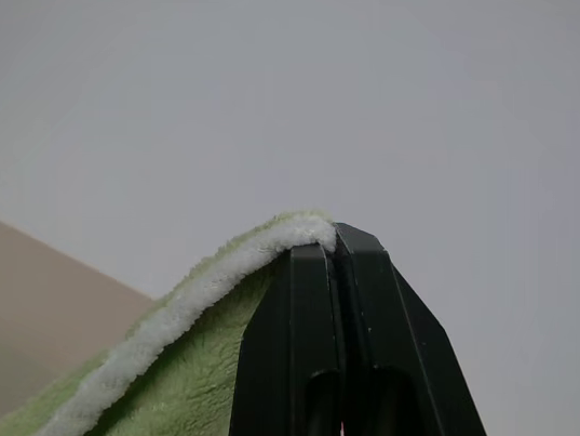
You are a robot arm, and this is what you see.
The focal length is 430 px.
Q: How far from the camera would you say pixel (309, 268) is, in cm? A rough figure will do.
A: Maybe 8cm.
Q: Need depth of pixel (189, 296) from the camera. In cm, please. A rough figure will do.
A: It's about 8cm away.
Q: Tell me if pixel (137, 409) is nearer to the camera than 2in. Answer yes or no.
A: no
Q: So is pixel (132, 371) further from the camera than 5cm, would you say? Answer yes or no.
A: yes
